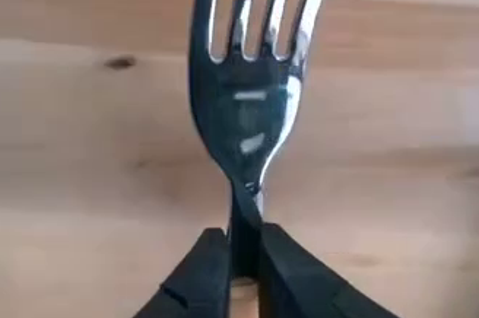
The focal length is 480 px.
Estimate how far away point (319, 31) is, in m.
0.116
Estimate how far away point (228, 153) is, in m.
0.098
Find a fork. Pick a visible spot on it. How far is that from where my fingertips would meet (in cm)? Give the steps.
Where the fingertips would meet: at (240, 246), depth ≈ 10.9 cm
Fork: at (246, 89), depth ≈ 9.7 cm
Forward = object depth - fingertip depth = 9.7 - 10.9 = -1.2 cm
Right of the fingertips ≈ 0.0 cm
Down from the fingertips ≈ -3.4 cm
Distance = √(forward² + right² + down²) = √((-1.2)² + 0.0² + (-3.4)²) = 3.6 cm
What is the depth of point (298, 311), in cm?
6.6
